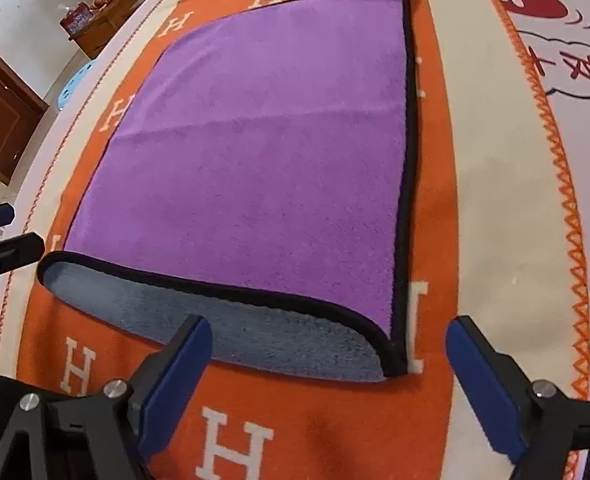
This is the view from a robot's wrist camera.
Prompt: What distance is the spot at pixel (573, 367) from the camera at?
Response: The camera is 0.115 m from the spot at pixel (573, 367).

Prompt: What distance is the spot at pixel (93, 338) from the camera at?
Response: The camera is 0.217 m from the spot at pixel (93, 338).

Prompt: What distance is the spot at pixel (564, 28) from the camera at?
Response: The camera is 0.189 m from the spot at pixel (564, 28).

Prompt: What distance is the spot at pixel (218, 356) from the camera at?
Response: The camera is 0.170 m from the spot at pixel (218, 356).

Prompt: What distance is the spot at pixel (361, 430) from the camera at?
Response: The camera is 0.142 m from the spot at pixel (361, 430).

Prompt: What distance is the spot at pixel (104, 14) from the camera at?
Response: The camera is 1.659 m from the spot at pixel (104, 14).

